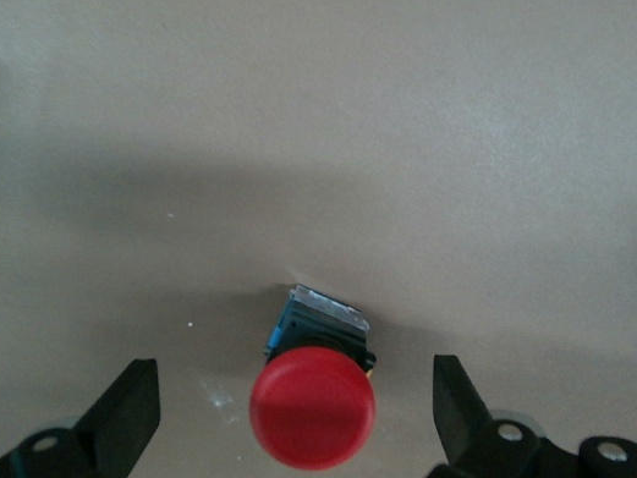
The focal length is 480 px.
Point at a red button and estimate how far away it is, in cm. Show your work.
Position in the image: (312, 399)
Edges: (251, 408), (374, 408)
Size in the image = 374 - 251 = 123 px
Physical size: about 4.1 cm
Depth = focal length * physical size / size in the image = 480 * 4.1 / 123 = 16.0 cm
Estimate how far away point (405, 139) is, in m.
0.211
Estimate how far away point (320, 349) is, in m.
0.162
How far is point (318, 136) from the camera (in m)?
0.211
